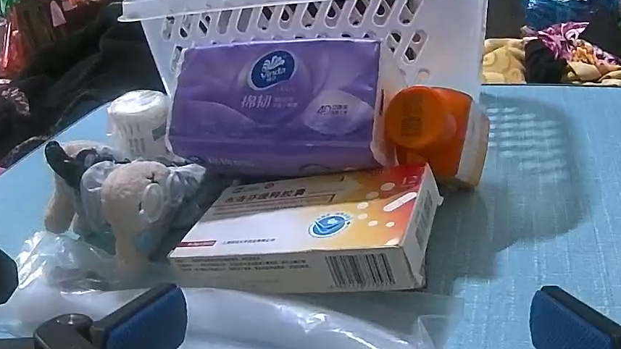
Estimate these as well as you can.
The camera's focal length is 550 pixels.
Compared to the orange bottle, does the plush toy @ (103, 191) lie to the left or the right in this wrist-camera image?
left
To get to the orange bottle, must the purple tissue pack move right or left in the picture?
right
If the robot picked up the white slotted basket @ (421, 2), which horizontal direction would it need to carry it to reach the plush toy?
left
